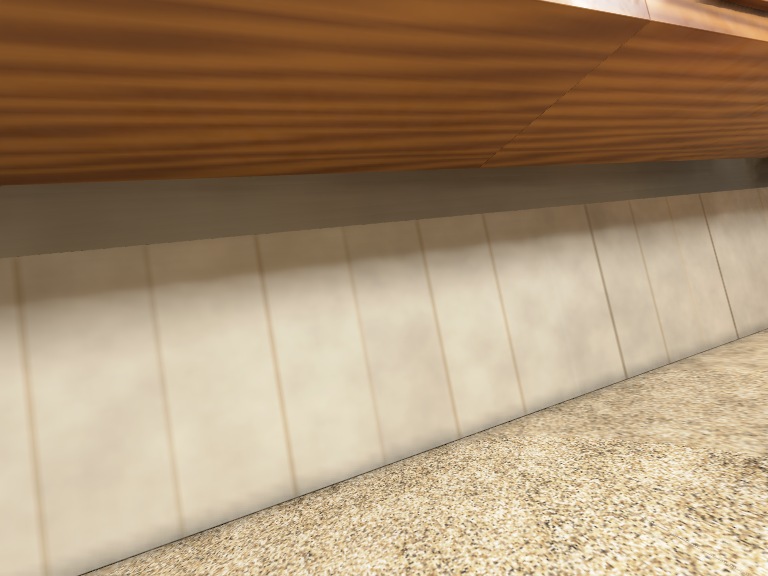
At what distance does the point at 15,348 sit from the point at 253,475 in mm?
428

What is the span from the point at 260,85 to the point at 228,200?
0.610 metres

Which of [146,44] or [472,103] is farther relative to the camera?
[472,103]

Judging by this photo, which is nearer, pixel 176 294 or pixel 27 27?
pixel 27 27

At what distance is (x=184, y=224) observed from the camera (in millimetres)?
900

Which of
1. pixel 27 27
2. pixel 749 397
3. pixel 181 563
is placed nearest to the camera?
pixel 27 27

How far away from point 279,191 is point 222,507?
85.3 centimetres

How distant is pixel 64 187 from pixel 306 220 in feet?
2.138

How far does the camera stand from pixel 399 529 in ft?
1.409

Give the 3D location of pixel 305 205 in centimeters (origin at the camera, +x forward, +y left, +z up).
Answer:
(101.3, 26.7, 28.1)

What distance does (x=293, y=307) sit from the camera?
0.597 metres

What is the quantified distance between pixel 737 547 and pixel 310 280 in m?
0.670

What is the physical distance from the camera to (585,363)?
0.795 meters

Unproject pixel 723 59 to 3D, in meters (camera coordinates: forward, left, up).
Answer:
(0.561, -0.641, 0.431)

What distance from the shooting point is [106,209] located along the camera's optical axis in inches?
33.35

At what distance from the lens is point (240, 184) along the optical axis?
96.1 cm

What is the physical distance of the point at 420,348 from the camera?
66.5cm

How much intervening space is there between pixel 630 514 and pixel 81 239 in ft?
4.276

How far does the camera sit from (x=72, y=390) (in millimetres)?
482

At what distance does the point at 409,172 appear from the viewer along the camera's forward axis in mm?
1145

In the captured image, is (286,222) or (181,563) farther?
(286,222)

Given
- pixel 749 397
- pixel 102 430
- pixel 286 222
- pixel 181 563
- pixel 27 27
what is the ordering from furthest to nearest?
pixel 286 222, pixel 749 397, pixel 102 430, pixel 181 563, pixel 27 27

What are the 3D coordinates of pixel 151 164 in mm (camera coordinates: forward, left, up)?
(554, 433, 230)
